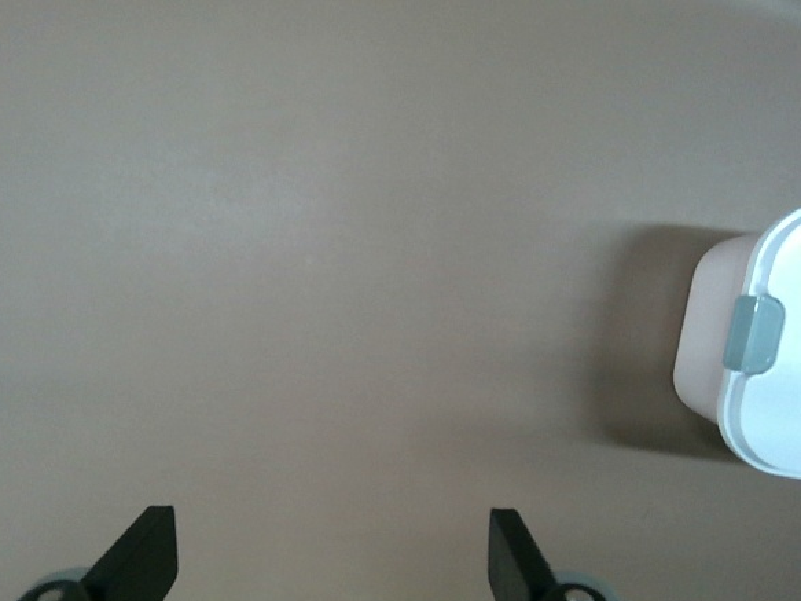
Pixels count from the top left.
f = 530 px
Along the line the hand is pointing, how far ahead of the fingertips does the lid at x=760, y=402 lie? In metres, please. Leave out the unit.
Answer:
0.283
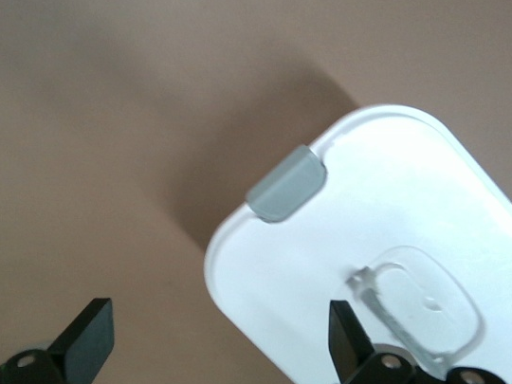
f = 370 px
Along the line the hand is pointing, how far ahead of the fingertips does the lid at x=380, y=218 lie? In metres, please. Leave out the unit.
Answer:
0.125
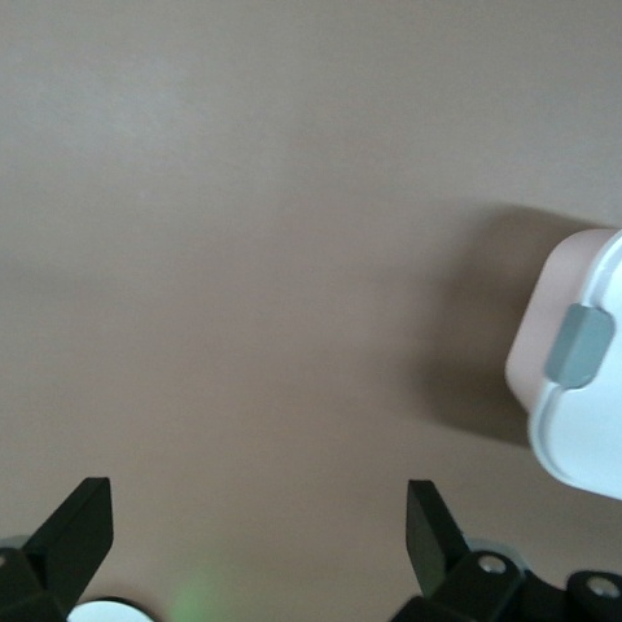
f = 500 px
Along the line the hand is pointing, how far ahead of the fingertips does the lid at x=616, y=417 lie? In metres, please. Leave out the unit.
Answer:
0.235
